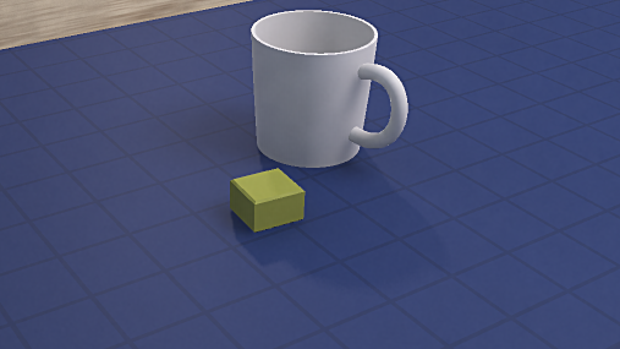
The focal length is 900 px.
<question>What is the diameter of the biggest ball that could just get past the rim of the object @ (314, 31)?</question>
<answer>7.5cm</answer>
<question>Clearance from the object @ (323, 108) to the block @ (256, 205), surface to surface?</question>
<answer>4.0cm</answer>
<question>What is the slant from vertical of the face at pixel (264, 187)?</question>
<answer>90°</answer>
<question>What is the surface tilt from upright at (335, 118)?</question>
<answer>4°</answer>
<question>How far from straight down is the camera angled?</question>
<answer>61°</answer>
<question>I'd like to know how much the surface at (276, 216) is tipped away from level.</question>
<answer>90°</answer>
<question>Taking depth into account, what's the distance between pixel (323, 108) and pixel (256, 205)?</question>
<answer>9.1cm</answer>
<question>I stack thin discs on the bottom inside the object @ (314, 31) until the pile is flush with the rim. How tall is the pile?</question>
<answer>7.6cm</answer>
